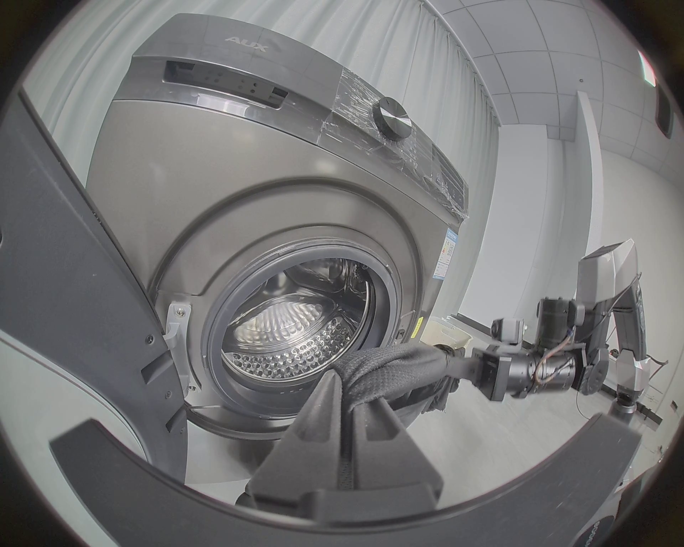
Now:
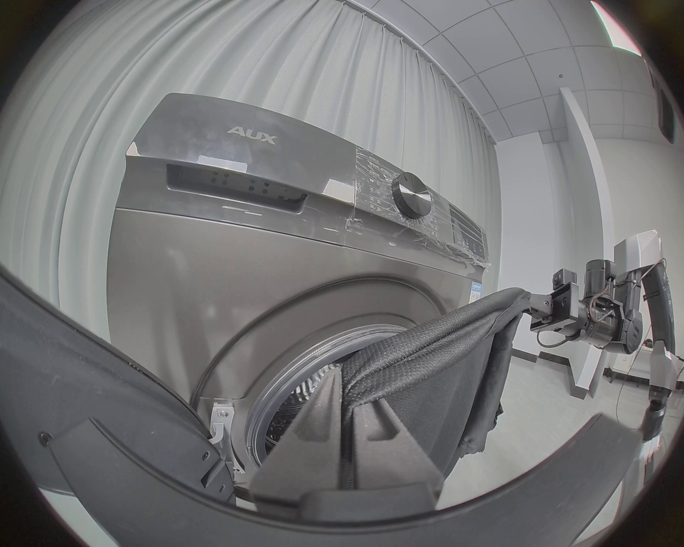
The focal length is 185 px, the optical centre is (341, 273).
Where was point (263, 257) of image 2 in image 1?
[237, 142]
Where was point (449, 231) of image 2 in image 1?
[429, 167]
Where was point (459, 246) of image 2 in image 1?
[437, 185]
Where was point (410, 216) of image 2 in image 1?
[388, 137]
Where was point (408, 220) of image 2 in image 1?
[385, 140]
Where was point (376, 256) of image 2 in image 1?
[349, 165]
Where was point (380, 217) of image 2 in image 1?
[357, 127]
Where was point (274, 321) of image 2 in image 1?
[240, 209]
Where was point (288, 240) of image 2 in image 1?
[263, 131]
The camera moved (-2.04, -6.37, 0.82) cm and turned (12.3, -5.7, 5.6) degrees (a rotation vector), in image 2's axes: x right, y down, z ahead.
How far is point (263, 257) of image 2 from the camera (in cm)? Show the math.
In image 1: (237, 142)
Lens distortion: too large to triangulate
Depth by eye ≈ 15.4 cm
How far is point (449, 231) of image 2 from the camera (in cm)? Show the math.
In image 1: (429, 167)
Lens distortion: too large to triangulate
Depth by eye ≈ 27.4 cm
